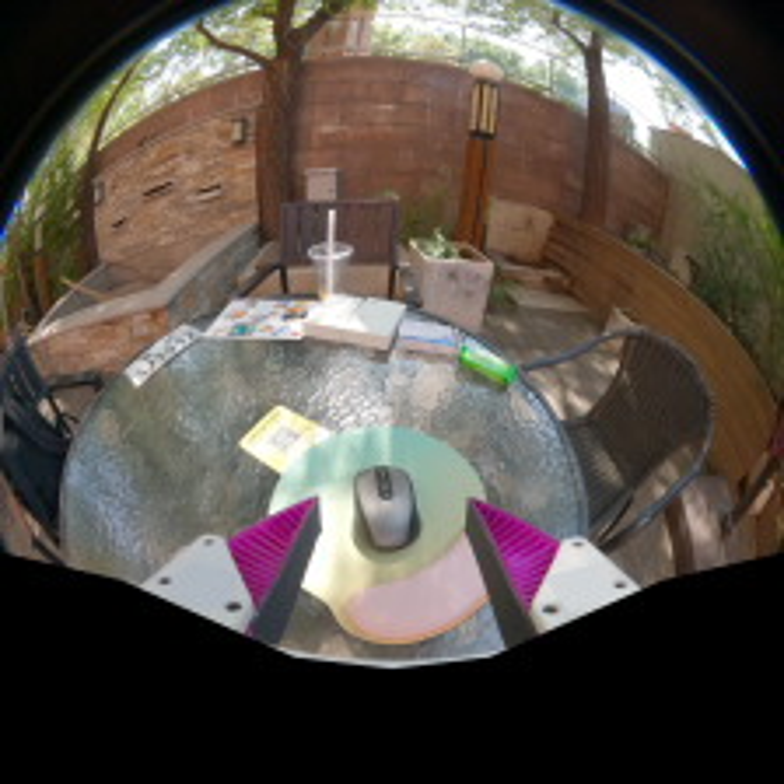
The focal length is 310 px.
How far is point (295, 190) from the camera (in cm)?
263.8
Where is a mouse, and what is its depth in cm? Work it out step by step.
Position in the image: (386, 502)
Edge pixels: (360, 512), (415, 501)
Span in pixels = sqrt((415 - 360)^2 + (512 - 501)^2) = 56 px
True span: about 5.0 cm
Distance = focal length * true span / span in pixels = 310 * 5.0 / 56 = 27.7 cm
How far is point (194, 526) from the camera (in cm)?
24.9
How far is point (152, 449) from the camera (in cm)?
30.8
